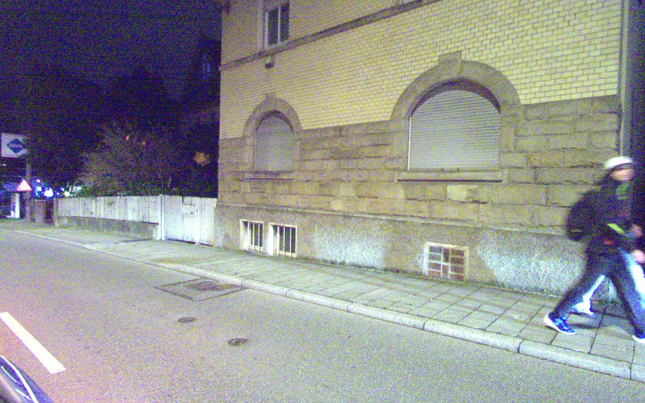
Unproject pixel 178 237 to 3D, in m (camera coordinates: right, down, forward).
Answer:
(-4.74, 1.16, 12.71)

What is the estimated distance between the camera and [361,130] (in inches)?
297

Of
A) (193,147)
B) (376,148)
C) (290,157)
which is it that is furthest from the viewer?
(193,147)

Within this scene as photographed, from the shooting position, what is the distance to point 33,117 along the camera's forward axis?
1073 inches

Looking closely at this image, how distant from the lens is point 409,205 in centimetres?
681

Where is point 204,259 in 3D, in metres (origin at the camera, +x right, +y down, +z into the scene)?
(-2.81, 1.33, 9.20)

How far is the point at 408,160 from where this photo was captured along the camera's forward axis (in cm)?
704

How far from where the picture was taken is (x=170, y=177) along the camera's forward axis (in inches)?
716

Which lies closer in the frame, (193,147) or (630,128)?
(630,128)

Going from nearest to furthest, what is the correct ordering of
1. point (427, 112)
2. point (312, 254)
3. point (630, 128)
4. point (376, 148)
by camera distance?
point (630, 128)
point (427, 112)
point (376, 148)
point (312, 254)

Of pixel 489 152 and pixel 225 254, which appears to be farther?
pixel 225 254

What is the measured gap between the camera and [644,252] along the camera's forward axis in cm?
344

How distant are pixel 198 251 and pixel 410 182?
21.9 feet

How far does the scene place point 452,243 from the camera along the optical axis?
6.26 metres

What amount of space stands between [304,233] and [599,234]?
5.86 meters

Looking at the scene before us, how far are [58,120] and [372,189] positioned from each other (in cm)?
2893

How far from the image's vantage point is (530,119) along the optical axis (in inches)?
218

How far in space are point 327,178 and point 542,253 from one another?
4.29m

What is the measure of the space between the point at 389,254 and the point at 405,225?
0.61 meters

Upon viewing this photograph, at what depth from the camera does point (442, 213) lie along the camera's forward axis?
644 cm

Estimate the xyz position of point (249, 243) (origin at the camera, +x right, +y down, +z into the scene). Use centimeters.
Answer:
(-196, 111, 1038)

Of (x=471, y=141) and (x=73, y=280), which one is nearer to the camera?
(x=471, y=141)

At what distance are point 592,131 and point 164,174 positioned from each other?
54.7 feet
